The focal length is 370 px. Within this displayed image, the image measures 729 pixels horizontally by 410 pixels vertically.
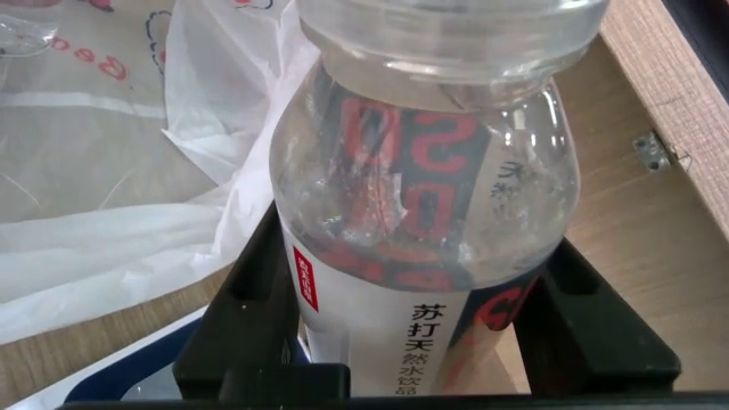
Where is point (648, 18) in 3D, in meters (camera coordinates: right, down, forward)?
(0.161, -0.103, 0.203)

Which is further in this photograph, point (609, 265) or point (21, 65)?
point (609, 265)

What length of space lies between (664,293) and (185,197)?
0.354 m

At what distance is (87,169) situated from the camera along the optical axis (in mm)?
180

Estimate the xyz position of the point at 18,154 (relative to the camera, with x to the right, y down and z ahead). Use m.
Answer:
(-0.153, -0.022, 0.164)

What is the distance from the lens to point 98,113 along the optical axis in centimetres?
19.6

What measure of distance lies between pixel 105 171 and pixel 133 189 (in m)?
0.015

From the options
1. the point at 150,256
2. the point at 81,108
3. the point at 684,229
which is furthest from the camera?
the point at 684,229

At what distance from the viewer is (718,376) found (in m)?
0.277

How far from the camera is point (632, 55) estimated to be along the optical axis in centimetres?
21.4

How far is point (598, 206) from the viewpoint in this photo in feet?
0.994

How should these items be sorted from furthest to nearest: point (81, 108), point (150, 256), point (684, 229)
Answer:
point (684, 229) > point (81, 108) > point (150, 256)

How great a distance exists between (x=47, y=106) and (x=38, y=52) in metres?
0.029

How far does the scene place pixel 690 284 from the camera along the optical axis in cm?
27.3

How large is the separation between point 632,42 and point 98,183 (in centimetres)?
30.0

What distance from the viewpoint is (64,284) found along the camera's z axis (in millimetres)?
125

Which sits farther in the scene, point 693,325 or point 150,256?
point 693,325

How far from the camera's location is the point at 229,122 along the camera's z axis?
0.757 feet

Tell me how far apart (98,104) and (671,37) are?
315 millimetres

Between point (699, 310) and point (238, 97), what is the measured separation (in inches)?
14.44

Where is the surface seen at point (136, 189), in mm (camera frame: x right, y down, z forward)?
(-116, -7, 190)

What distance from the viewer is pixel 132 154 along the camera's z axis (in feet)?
0.654
